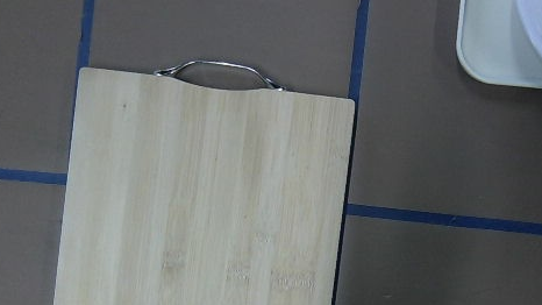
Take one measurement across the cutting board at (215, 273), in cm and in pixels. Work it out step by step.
Real span ≈ 24.1 cm
Opposite edges: (60, 255), (331, 287)
Span in the image = √((331 − 60)² + (287 − 255)²) = 273 px
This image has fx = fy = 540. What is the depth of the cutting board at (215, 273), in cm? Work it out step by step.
Depth = focal length × real span / span in the image = 540 × 24.1 / 273 = 47.7 cm
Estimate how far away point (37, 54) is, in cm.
47.6
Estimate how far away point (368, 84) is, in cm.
47.4
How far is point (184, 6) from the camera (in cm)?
47.4
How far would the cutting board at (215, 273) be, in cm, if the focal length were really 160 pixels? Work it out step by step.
Depth = focal length × real span / span in the image = 160 × 24.1 / 273 = 14.1 cm
